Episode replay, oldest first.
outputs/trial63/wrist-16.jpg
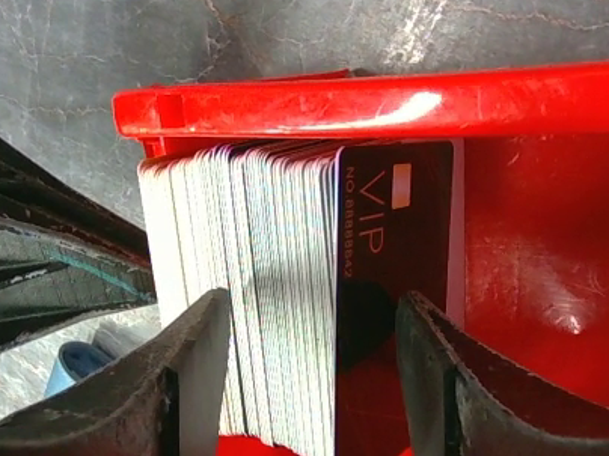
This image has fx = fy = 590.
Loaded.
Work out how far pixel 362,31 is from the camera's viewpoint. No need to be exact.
About 18 centimetres from the camera.
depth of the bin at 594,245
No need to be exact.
Around 16 centimetres.
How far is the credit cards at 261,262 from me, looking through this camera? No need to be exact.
15 centimetres or so.
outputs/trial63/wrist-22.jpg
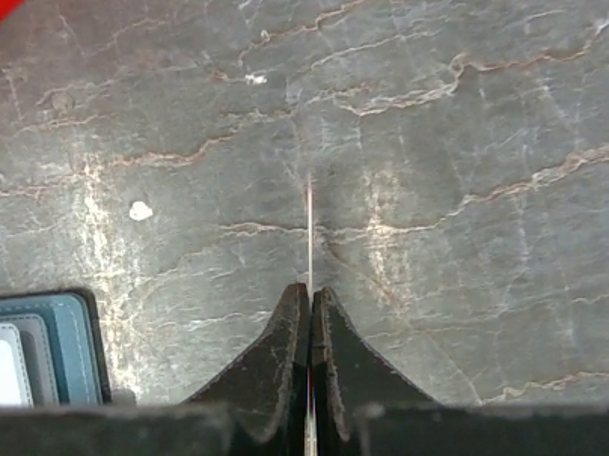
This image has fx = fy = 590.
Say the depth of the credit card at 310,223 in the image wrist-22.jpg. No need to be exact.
Approximately 19 centimetres.
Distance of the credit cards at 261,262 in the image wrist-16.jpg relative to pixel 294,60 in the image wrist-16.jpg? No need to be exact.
Somewhere around 8 centimetres.
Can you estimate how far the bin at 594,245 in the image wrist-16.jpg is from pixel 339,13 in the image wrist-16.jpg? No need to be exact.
That's roughly 10 centimetres.
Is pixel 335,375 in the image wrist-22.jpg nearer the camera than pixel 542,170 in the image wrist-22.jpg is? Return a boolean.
true
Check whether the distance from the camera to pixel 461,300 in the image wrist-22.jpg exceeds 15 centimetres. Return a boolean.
true
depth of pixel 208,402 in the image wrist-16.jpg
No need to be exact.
Estimated at 12 centimetres.
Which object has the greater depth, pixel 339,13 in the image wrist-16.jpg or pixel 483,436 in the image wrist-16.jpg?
It would be pixel 339,13 in the image wrist-16.jpg.
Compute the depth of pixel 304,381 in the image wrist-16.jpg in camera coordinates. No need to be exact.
The depth is 15 centimetres.
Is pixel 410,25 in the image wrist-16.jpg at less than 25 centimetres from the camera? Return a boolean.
true
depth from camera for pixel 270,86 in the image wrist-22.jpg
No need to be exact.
About 18 centimetres.
